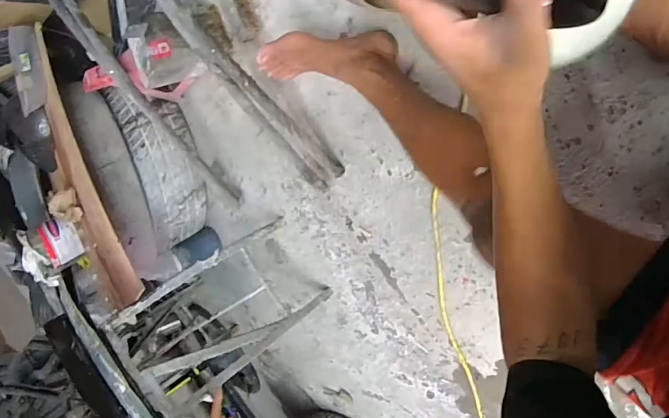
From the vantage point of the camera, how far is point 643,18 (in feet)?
1.233

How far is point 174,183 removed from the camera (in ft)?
4.382

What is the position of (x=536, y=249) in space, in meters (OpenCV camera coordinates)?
(0.145, 0.032, 0.322)

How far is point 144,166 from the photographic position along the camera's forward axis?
127.4cm

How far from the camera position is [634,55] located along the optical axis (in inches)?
20.51

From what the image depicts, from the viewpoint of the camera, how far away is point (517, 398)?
0.336m

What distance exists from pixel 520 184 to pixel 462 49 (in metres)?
0.108

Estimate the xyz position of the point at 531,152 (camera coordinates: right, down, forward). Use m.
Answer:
(0.130, -0.036, 0.289)

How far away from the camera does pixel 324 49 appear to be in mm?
709

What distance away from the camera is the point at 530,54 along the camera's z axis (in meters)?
0.232

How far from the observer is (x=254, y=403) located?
200.8 cm

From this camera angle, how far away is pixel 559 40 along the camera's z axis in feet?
1.310

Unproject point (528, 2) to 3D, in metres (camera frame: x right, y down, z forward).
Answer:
(0.096, -0.105, 0.208)
